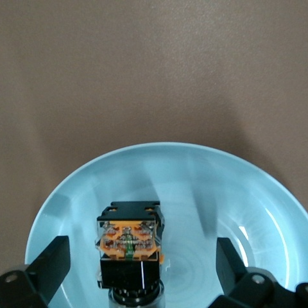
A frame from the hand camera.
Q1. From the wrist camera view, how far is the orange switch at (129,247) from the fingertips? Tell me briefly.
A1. The orange switch at (129,247) lies roughly 27 mm from the fingertips.

